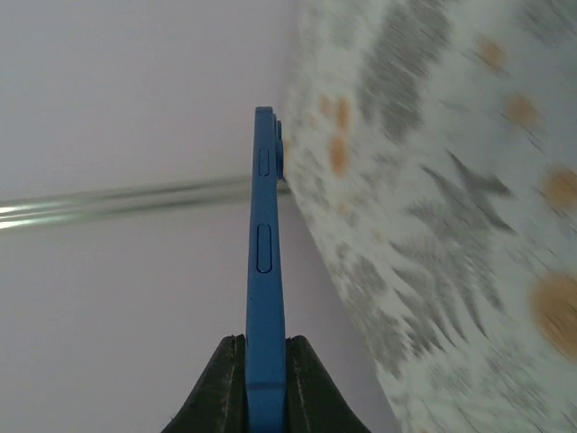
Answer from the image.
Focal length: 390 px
Is the point at (507, 334) more distant from the camera than 10 cm? (yes/no)
Yes
Is the point at (562, 271) more distant from the camera than 8.5 cm? (yes/no)
Yes
Is the point at (576, 244) more distant from the camera than 7.2 cm? (yes/no)
Yes
Is the point at (374, 147) more distant from the camera than 10 cm? (yes/no)
Yes
Is the point at (493, 38) more distant from the camera than 15 cm? (yes/no)
Yes
Is the point at (255, 65) more distant from the camera than 23 cm? (yes/no)
Yes
Tell me the distance between the camera and the point at (520, 389). Give it in cm. Number only.
21.4
